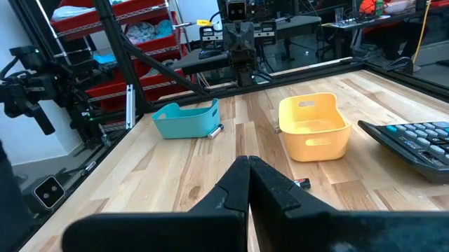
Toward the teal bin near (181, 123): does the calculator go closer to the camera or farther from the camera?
farther

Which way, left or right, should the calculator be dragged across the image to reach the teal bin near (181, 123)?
left

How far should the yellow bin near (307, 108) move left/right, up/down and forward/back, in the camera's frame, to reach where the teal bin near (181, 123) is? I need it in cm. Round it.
left 26 centimetres, down 3 centimetres and forward 6 centimetres

